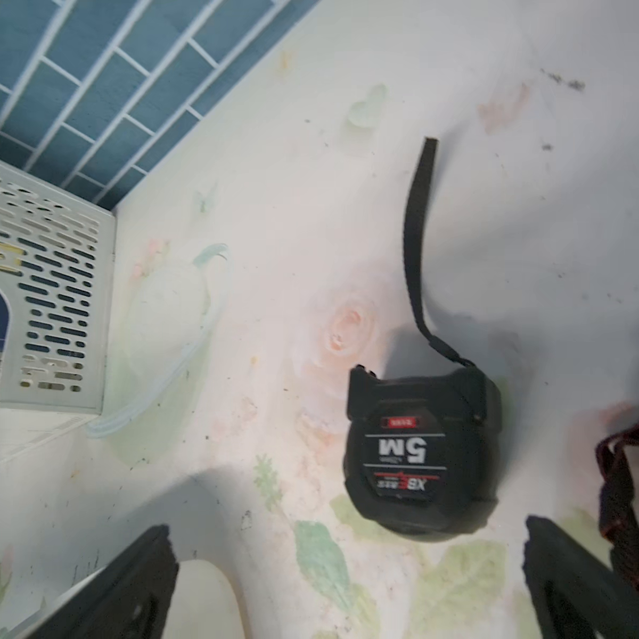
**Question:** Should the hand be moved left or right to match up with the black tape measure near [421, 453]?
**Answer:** right

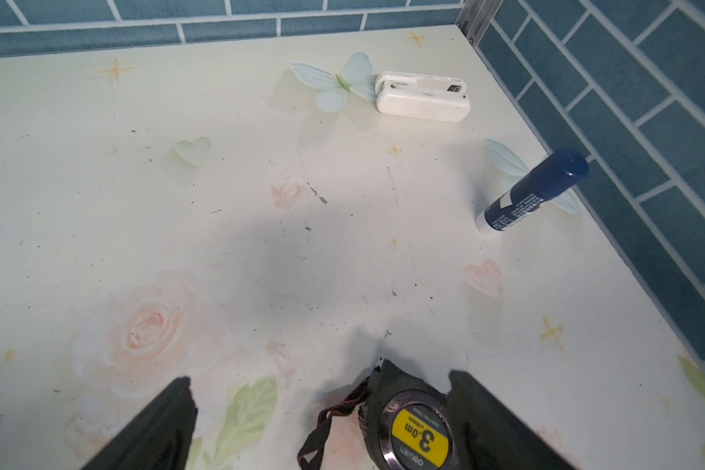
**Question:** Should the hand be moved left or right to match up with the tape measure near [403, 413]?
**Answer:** right

